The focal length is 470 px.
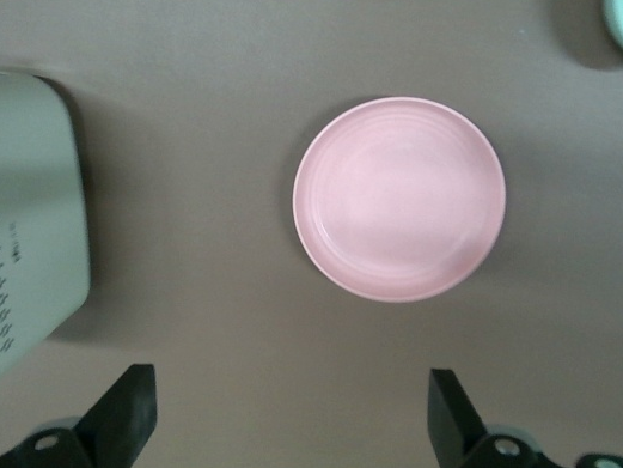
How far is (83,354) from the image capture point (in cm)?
54.2

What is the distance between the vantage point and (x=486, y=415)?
1.747ft

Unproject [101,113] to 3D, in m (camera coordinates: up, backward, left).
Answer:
(0.118, -0.450, 0.205)

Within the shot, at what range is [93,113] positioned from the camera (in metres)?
0.450

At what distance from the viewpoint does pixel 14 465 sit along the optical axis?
0.342ft

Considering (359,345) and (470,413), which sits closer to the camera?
(470,413)

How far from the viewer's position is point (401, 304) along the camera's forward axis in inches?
19.52

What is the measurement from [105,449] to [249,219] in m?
0.361

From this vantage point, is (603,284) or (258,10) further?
(603,284)

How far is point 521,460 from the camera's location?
0.334 feet

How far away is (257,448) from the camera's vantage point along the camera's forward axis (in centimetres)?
57.0

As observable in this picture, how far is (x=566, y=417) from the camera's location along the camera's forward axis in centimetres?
52.5

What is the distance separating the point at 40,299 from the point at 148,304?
0.124 m

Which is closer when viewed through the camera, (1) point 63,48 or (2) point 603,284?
(1) point 63,48

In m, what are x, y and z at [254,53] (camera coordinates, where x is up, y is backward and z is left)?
(0.167, -0.423, 0.053)

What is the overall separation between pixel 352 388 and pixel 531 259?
0.794 ft

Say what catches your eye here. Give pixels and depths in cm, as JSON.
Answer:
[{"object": "toaster", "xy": [8, 226], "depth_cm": 36.0}, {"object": "pink plate", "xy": [398, 199], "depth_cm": 45.6}]

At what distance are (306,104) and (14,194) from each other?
10.06 inches
